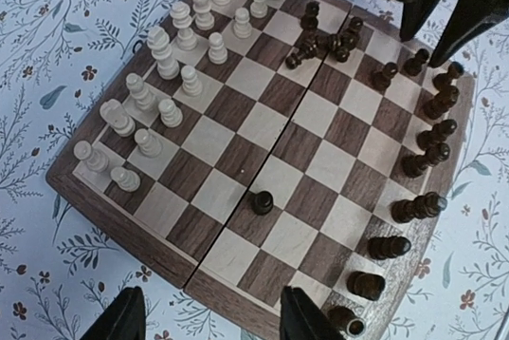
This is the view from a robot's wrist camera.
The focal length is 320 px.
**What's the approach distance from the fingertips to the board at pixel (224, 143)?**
14.9 centimeters

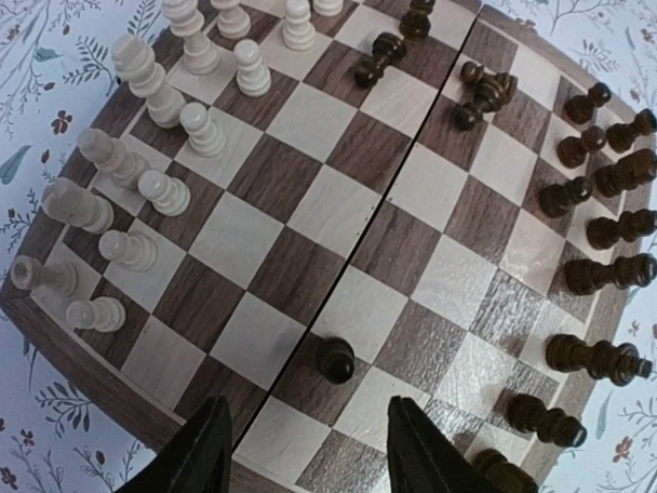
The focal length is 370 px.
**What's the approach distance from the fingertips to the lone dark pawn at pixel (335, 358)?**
3.1 centimeters

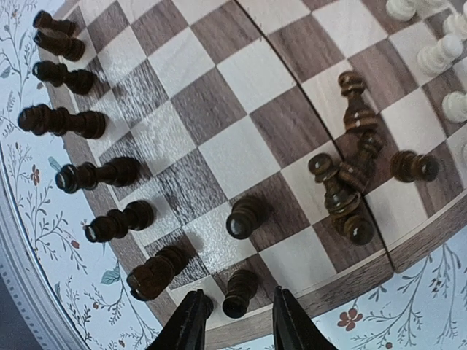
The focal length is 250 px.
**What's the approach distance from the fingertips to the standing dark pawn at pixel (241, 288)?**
1.4 centimeters

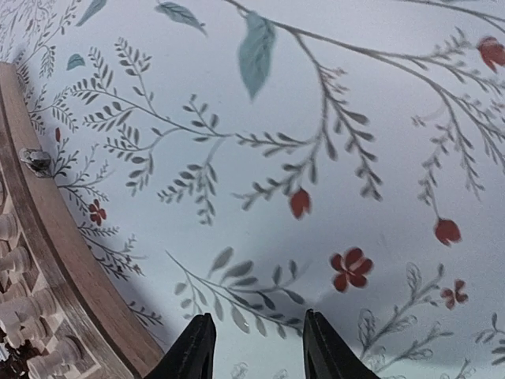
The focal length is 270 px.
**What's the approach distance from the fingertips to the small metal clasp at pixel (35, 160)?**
6.4 centimeters

